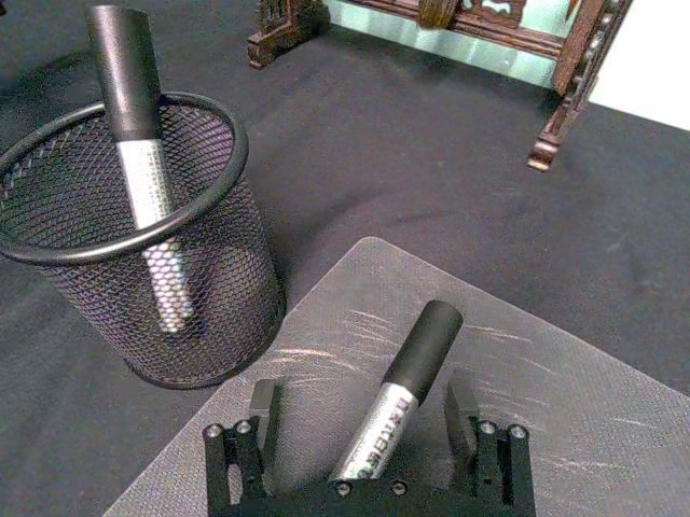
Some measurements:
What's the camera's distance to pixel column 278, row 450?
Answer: 17.2 centimeters
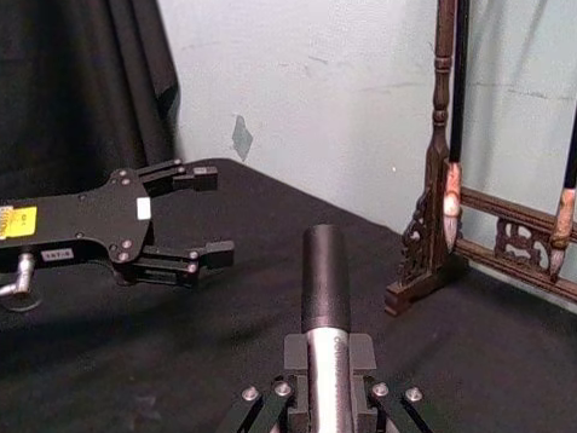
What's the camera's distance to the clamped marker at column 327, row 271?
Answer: 16.7 centimeters
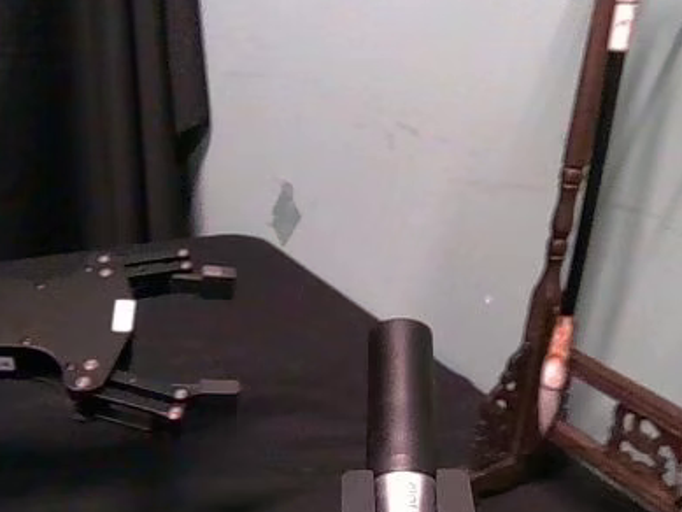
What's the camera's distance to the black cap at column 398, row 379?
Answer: 17.4 centimeters
